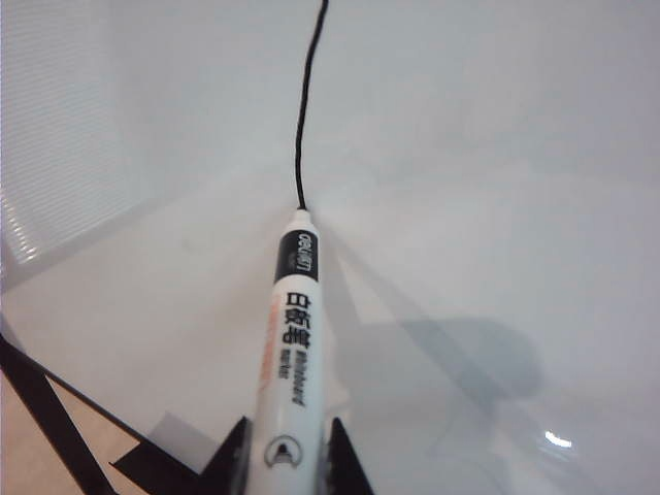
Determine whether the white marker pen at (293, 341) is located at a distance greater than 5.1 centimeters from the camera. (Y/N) Y
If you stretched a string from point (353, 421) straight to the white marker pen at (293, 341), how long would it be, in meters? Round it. Around 0.15 meters, point to point.
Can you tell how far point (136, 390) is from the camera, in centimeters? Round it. It's about 42 centimeters away.
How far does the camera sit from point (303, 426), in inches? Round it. Roughly 4 inches.
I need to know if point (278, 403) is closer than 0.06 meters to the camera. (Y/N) N
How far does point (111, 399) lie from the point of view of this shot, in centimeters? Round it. Around 47 centimeters.
